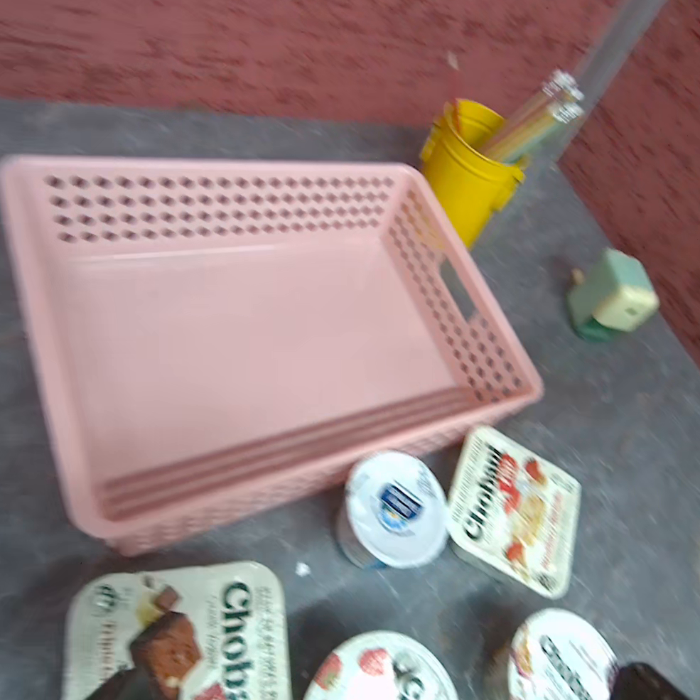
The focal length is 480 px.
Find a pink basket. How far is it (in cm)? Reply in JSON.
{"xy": [266, 322], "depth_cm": 42.5}
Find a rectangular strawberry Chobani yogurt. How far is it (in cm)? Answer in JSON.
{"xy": [512, 497], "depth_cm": 38.8}
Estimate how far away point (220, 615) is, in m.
0.275
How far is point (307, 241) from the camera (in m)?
0.487
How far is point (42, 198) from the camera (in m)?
0.340
